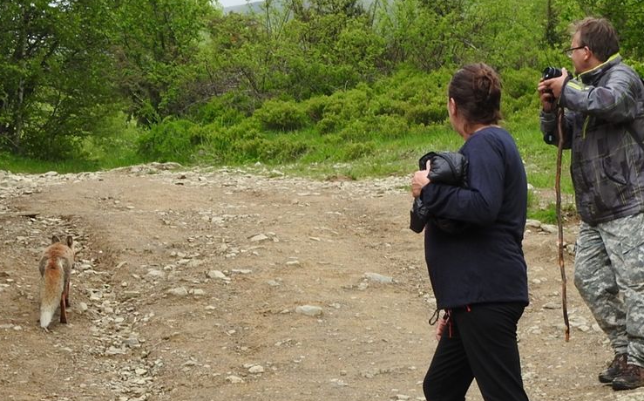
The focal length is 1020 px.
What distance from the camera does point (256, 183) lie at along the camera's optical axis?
1697 centimetres

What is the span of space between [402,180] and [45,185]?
581cm

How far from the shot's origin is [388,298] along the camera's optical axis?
1009 centimetres

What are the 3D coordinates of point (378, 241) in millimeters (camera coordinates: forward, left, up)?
(12283, -681, -499)

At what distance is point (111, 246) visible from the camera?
1193cm

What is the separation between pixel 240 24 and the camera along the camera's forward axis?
2915 cm

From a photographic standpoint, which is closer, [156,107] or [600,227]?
[600,227]

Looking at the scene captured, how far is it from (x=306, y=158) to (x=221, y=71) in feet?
24.3

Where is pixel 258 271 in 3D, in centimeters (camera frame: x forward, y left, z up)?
(1081, 68, -76)

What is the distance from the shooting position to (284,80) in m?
26.6

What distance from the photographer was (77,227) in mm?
12821

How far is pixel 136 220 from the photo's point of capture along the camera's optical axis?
13072 mm

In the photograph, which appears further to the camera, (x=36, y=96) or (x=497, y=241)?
(x=36, y=96)

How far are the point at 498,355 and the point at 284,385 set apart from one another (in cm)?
358

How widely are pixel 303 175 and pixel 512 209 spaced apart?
530 inches

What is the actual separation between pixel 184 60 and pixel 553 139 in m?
23.3

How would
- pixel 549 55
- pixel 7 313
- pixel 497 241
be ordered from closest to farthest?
1. pixel 497 241
2. pixel 7 313
3. pixel 549 55

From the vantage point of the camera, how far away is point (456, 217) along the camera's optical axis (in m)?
4.48

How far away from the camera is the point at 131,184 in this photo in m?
16.3

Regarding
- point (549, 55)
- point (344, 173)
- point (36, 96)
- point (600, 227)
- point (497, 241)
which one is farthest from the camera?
point (36, 96)

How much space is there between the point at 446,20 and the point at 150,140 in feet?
26.3

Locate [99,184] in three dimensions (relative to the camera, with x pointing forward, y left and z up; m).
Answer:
(16.27, 3.57, 0.26)

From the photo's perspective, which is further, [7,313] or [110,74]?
[110,74]
